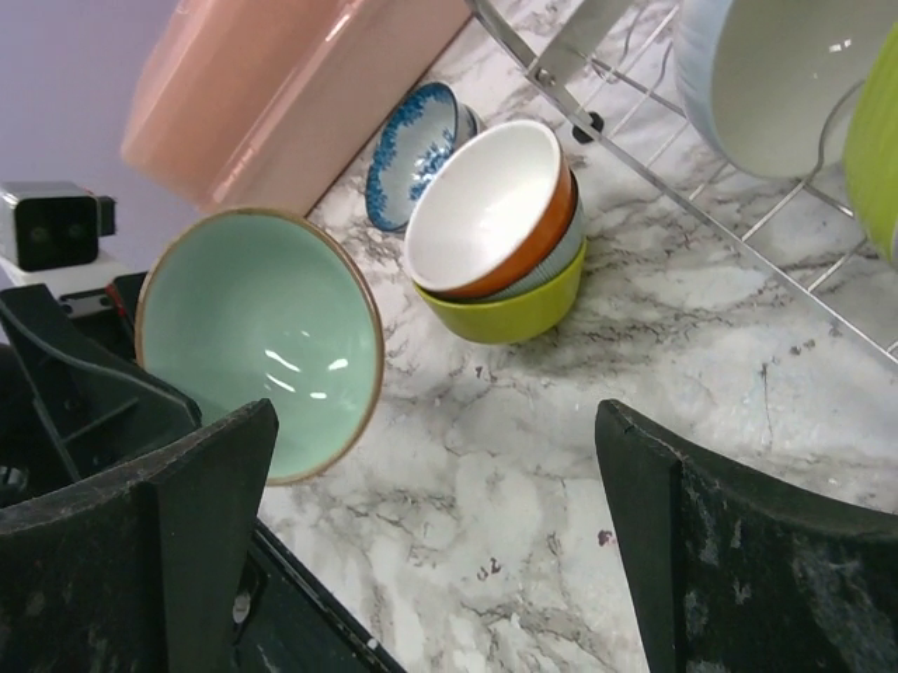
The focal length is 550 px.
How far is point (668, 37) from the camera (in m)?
0.39
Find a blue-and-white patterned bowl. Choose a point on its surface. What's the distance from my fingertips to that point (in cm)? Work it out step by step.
Where the fingertips would meet: pixel (431, 412), depth ~ 14.9 cm
Blue-and-white patterned bowl: pixel (431, 125), depth ~ 45.1 cm
Ahead = object depth - fingertip depth = 45.1 - 14.9 = 30.2 cm
Right of the fingertips ~ -1.2 cm
Down from the fingertips ~ -19.7 cm
Straight-line distance = sqrt(ahead**2 + right**2 + down**2) = sqrt(30.2**2 + (-1.2)**2 + (-19.7)**2) = 36.1 cm
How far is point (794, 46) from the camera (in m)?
0.20
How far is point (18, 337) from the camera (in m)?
0.25
